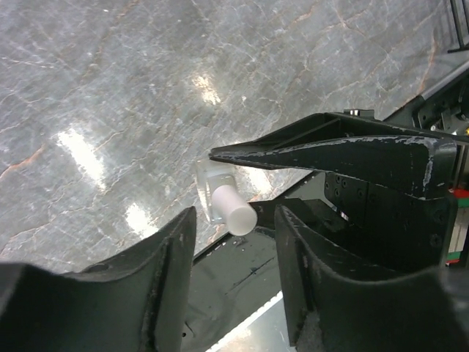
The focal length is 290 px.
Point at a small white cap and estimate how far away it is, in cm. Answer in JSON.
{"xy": [237, 213], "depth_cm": 13.2}
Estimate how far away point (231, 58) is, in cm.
29.4
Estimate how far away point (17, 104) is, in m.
0.24
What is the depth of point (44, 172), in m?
0.26
